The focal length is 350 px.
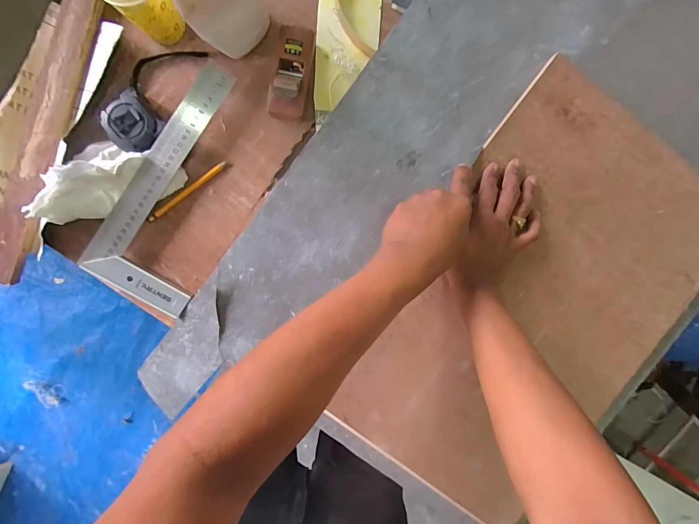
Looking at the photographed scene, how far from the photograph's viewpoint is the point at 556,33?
476 mm

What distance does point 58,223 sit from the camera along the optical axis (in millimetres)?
430

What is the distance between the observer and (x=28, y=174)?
17.13 inches

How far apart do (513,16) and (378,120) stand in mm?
223

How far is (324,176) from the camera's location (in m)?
0.467

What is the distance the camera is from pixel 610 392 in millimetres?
500

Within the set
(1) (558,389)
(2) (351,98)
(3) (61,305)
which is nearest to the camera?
(1) (558,389)

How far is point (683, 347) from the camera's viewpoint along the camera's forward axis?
122.7 centimetres

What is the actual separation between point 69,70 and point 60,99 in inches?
1.47

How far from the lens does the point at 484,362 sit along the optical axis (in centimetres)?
36.5

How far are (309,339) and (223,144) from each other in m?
0.318

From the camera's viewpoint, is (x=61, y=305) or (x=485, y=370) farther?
(x=61, y=305)

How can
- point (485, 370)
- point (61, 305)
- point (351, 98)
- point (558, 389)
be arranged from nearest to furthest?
1. point (558, 389)
2. point (485, 370)
3. point (351, 98)
4. point (61, 305)

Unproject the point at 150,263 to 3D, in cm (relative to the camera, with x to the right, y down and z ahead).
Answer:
(-26.9, 0.2, 47.8)

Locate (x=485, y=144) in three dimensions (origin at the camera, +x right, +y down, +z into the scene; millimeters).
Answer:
(181, -156, 470)

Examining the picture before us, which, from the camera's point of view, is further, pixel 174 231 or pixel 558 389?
pixel 174 231

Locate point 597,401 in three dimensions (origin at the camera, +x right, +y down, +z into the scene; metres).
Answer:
(0.347, 0.196, 0.496)

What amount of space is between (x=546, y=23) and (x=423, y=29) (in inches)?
6.76

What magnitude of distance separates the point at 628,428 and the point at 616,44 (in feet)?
4.934

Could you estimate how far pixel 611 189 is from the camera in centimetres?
47.9

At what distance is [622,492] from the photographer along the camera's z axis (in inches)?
9.90

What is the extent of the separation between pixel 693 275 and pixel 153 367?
2.511ft

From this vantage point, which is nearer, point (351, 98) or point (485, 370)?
point (485, 370)
